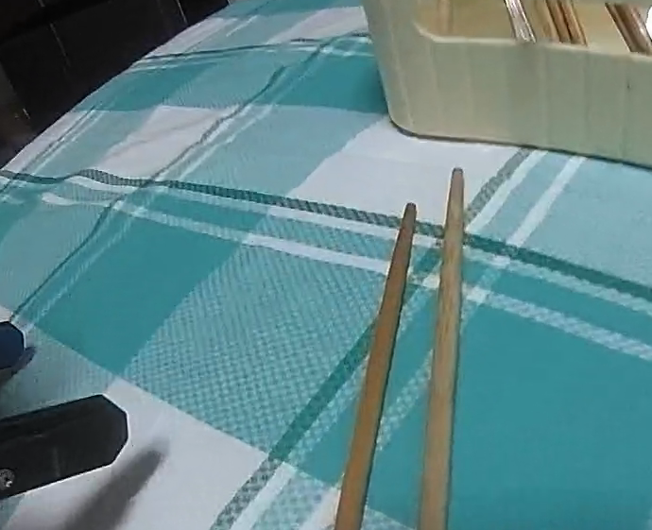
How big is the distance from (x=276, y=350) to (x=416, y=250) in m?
0.057

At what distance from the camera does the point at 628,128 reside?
19.5cm

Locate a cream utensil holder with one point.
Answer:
(561, 16)

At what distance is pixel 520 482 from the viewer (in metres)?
0.124

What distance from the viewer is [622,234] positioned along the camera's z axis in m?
0.177

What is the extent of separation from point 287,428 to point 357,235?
81 mm

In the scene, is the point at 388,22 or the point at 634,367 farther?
the point at 388,22

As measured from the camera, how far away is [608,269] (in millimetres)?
167

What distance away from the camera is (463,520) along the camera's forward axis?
120mm

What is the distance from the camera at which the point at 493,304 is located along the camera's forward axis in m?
0.167

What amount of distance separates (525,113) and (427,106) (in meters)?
0.042

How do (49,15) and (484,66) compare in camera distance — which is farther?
(49,15)

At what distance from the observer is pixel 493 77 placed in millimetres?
213

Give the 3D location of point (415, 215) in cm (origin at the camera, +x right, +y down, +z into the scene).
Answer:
(3.1, -1.8, 20.6)

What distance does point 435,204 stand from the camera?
21.1 cm

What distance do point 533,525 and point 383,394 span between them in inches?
2.12

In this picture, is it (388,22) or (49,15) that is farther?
(49,15)

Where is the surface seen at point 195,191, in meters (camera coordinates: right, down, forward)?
(-0.062, -0.037, 0.273)
